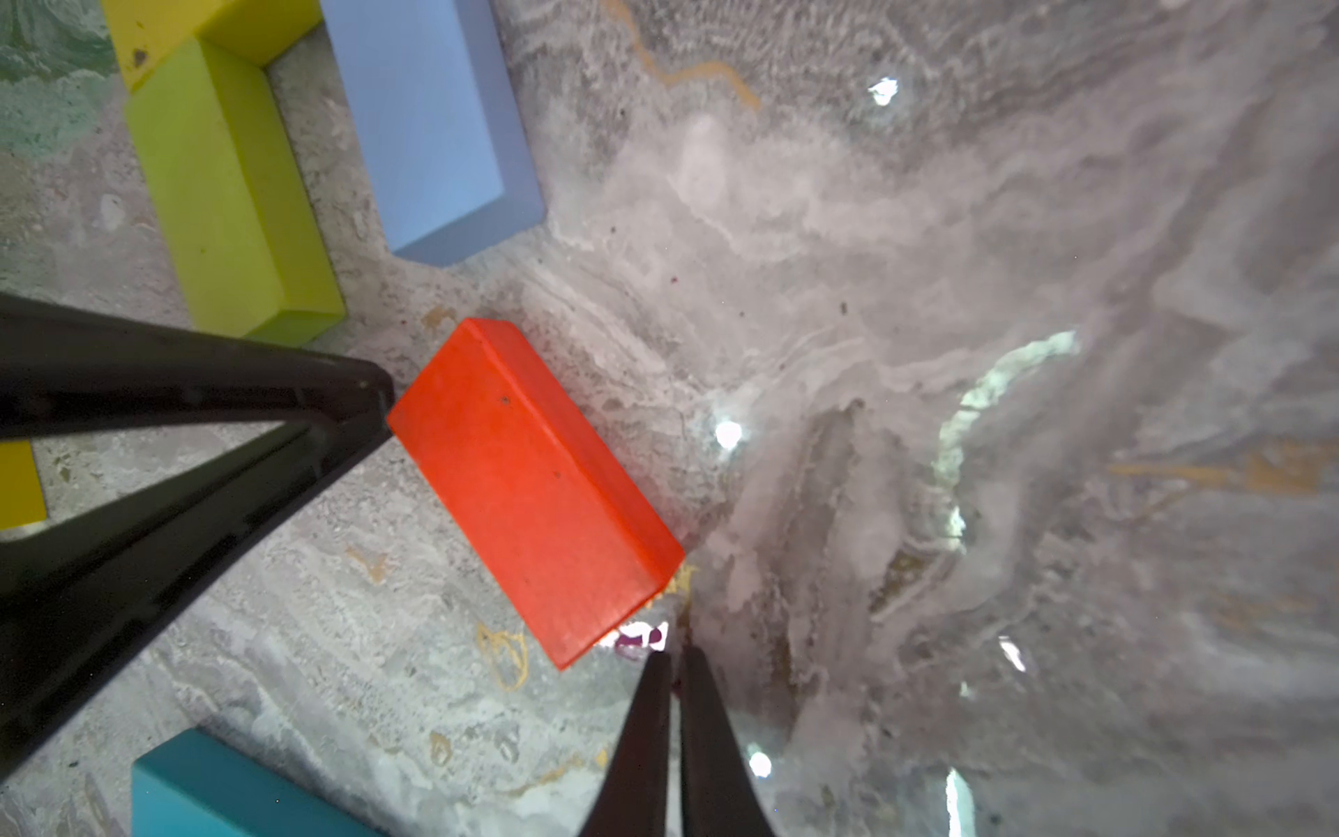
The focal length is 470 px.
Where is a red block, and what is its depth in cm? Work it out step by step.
Location: (569, 536)
Opposite edges: (434, 358), (626, 617)
Size in pixels = sqrt((626 - 434)^2 + (617 - 358)^2) = 322 px
True size: about 5.9 cm
Depth = focal length * true size / size in pixels = 470 * 5.9 / 322 = 8.6 cm
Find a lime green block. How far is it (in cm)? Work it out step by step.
Location: (202, 114)
Opposite edges: (159, 221), (299, 173)
Size in pixels = sqrt((299 - 159)^2 + (221 - 173)^2) = 148 px
True size: about 3.3 cm
Depth = focal length * true size / size in pixels = 470 * 3.3 / 148 = 10.5 cm
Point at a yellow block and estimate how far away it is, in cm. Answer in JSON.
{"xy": [253, 27], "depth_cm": 10.4}
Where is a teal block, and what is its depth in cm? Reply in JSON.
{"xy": [202, 792], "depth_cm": 13.2}
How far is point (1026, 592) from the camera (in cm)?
7.9
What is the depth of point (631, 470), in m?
0.10
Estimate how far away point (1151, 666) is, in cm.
7.5
